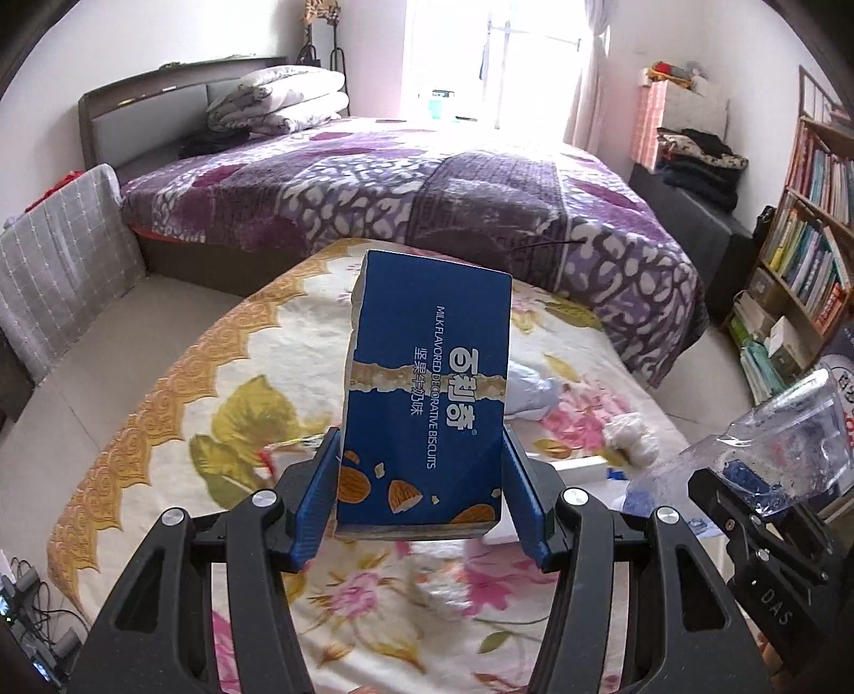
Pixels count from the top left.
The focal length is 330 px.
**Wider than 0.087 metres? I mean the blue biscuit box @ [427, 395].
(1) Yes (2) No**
2

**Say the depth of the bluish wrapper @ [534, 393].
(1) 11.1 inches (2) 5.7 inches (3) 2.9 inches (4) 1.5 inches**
1

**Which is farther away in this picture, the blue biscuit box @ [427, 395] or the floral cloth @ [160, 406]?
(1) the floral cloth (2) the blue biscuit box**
1

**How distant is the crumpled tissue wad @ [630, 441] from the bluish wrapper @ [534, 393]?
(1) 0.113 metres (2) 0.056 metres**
1

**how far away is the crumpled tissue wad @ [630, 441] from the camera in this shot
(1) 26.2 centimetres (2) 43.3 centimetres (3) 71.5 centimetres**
1

